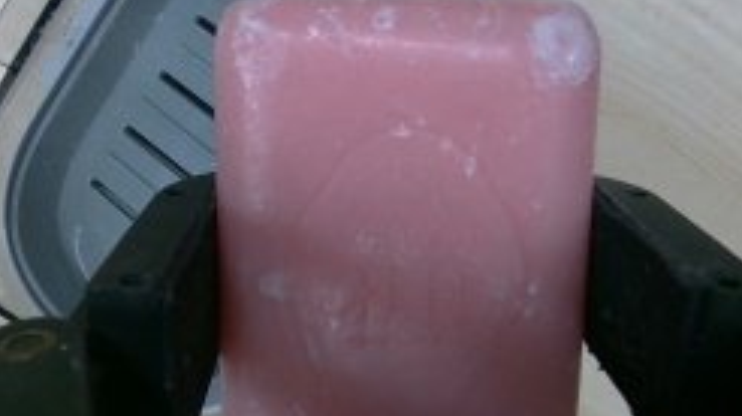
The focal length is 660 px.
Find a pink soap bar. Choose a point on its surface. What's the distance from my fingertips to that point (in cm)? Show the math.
Where the fingertips would meet: pixel (394, 218), depth: about 11.2 cm
Pink soap bar: pixel (408, 100), depth: about 7.9 cm
Ahead = object depth - fingertip depth = 7.9 - 11.2 = -3.3 cm
Right of the fingertips: about -0.1 cm
Down from the fingertips: about -1.6 cm
Total distance = sqrt(ahead^2 + right^2 + down^2) = sqrt((-3.3)^2 + (-0.1)^2 + (-1.6)^2) = 3.7 cm
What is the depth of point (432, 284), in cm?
8.2
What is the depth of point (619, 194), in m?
0.089
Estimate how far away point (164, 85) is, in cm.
16.4
